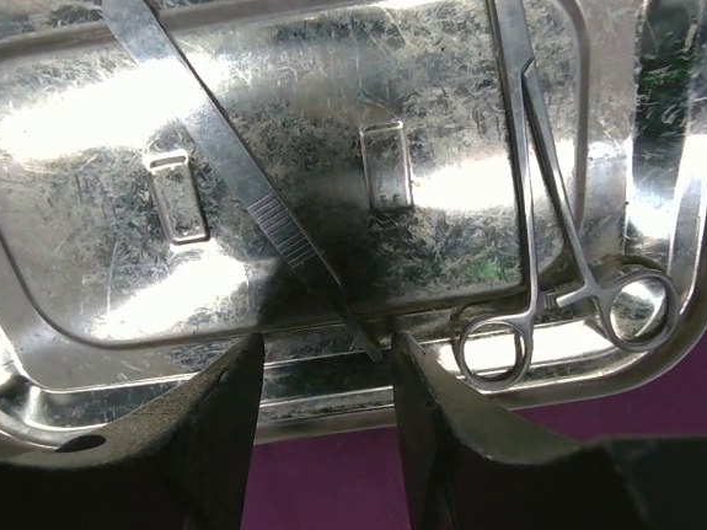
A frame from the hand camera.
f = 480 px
Find the depth of the point at x=403, y=408.
[A] 4.6 inches
[B] 2.1 inches
A
Find the depth of the point at x=609, y=129.
[A] 5.2 inches
[B] 3.1 inches
A
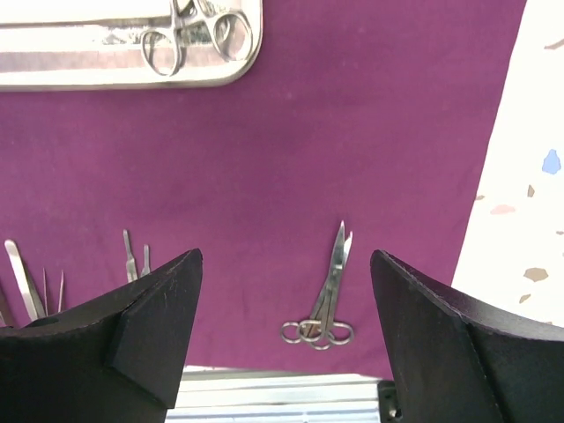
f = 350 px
Find the depth of the point at x=511, y=215.
[A] 4.8 inches
[B] 15.0 inches
[C] 10.3 inches
[D] 7.1 inches
C
Find the depth of the point at x=141, y=356.
[A] 5.4 inches
[B] 8.4 inches
[C] 3.5 inches
C
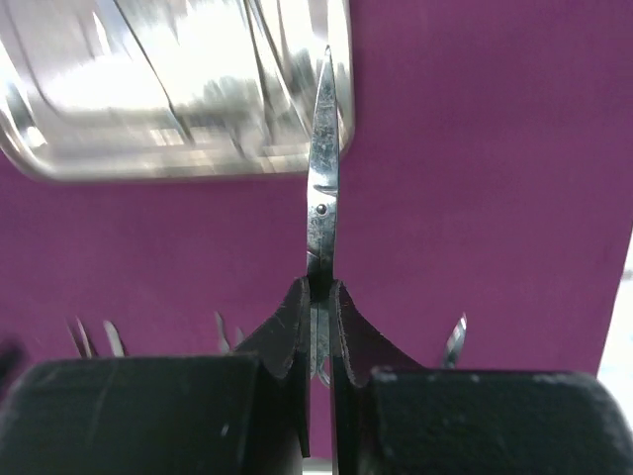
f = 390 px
Find the depth of the point at x=189, y=285.
[A] 11.9 inches
[B] 6.0 inches
[C] 23.3 inches
A
Find the depth of the point at x=124, y=154.
[A] 30.6 inches
[B] 10.3 inches
[C] 14.8 inches
[D] 21.3 inches
B
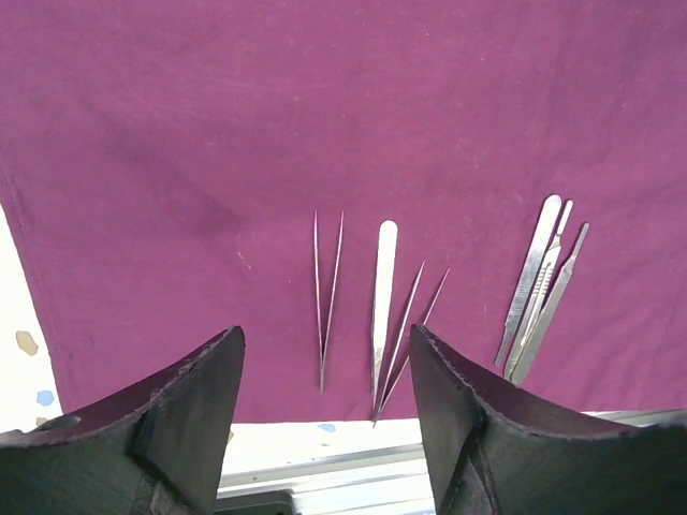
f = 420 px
Find the depth of the point at x=100, y=121.
[A] 14.6 inches
[B] 8.6 inches
B
Find the depth of the point at x=661, y=400.
[A] 12.8 inches
[B] 20.5 inches
A
